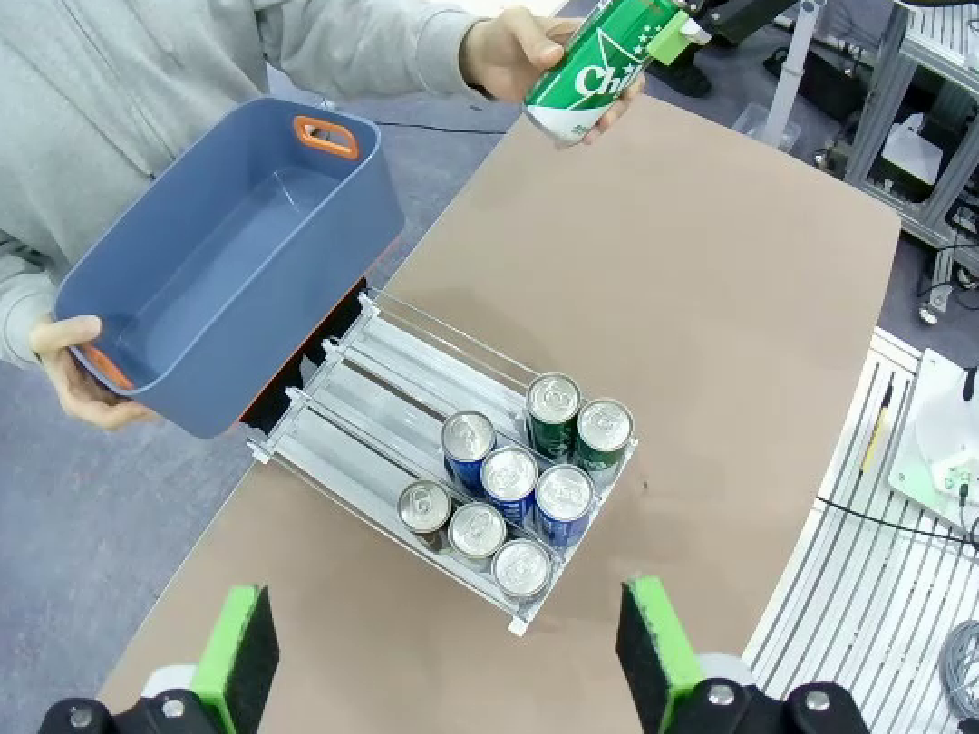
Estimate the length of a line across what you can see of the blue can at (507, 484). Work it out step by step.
True size ≈ 4.5 cm
Endpoints: (483, 481), (533, 489)
Apparent size = √((533 − 483)² + (489 − 481)²) = 51 px
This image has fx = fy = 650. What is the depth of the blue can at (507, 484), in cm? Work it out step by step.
Depth = focal length × true size / apparent size = 650 × 4.5 / 51 = 57.4 cm
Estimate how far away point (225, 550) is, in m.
0.73
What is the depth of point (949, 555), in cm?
71.6
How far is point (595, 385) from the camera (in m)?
0.75
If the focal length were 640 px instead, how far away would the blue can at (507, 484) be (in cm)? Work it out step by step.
Depth = focal length × true size / apparent size = 640 × 4.5 / 51 = 56.5 cm
